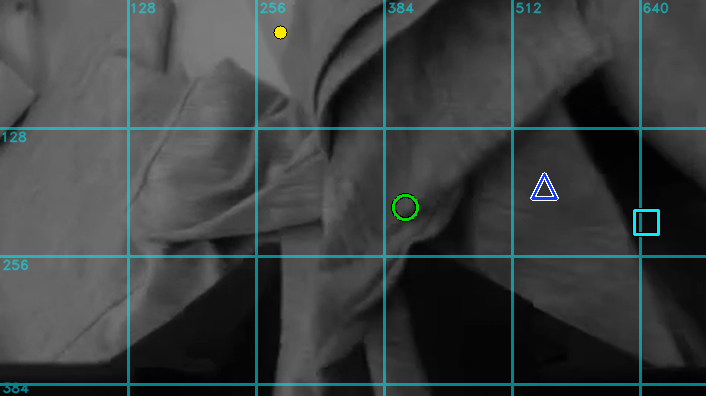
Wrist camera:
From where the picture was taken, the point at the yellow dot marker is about 22.7 cm away.
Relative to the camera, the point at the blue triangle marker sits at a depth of 11.2 cm.
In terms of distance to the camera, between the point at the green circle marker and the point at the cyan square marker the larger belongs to the point at the cyan square marker.
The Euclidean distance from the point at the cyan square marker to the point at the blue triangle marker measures 4.2 cm.
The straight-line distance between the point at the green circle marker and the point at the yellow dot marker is 14.9 cm.
